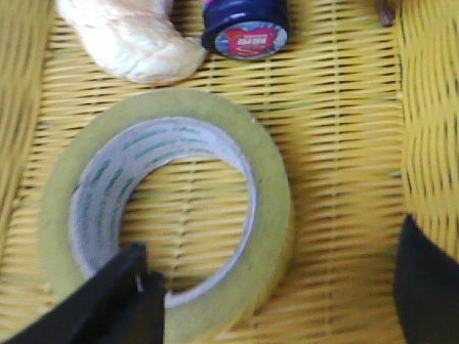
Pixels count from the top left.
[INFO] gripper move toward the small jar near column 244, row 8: Left: 2 centimeters, up: 4 centimeters, forward: 17 centimeters
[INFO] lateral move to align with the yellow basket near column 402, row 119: Right: 7 centimeters
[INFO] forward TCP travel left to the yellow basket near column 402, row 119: 16 centimeters
